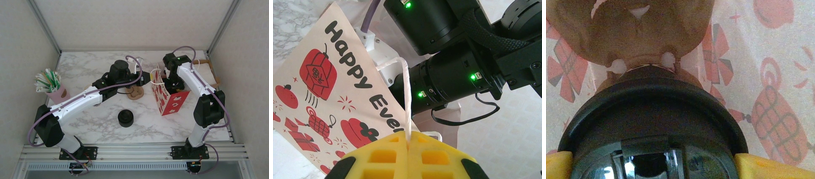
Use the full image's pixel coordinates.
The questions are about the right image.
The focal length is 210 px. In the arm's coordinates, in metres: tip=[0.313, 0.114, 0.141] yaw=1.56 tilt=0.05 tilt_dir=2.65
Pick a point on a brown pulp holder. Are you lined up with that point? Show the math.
Brown pulp holder: pixel (628, 10)
Going straight down, the gripper lands at: (653, 163)
Gap right in the image: about -0.018 m
Gap up in the image: about 0.058 m
Image right, in the arm's axes = (cos(yaw), sin(yaw)) = (cos(1.56), sin(1.56)) = (0.011, 1.000)
Image up, in the arm's axes = (-sin(yaw), cos(yaw)) = (-1.000, 0.011)
Move = gap right * image right + gap up * image up = -0.018 * (0.011, 1.000) + 0.058 * (-1.000, 0.011) = (-0.058, -0.017) m
New position = tip + move = (0.313, 0.114) + (-0.058, -0.017) = (0.255, 0.097) m
Distance to move = sqrt((-0.058)^2 + (-0.017)^2) = 0.060 m
Lined up (within 0.02 m)? 0.060 >= 0.02, so no
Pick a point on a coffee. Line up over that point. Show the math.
Coffee: pixel (652, 133)
Going straight down, the gripper lands at: (653, 163)
Gap right in the image: about 0.000 m
Gap up in the image: about 0.025 m
Image right, in the arm's axes = (cos(yaw), sin(yaw)) = (cos(1.56), sin(1.56)) = (0.011, 1.000)
Image up, in the arm's axes = (-sin(yaw), cos(yaw)) = (-1.000, 0.011)
Move = gap right * image right + gap up * image up = 0.000 * (0.011, 1.000) + 0.025 * (-1.000, 0.011) = (-0.025, 0.000) m
New position = tip + move = (0.313, 0.114) + (-0.025, 0.000) = (0.288, 0.114) m
Distance to move = sqrt((-0.025)^2 + 0.000^2) = 0.025 m
Lined up before moving (within 0.02 m)? 0.025 >= 0.02, so no
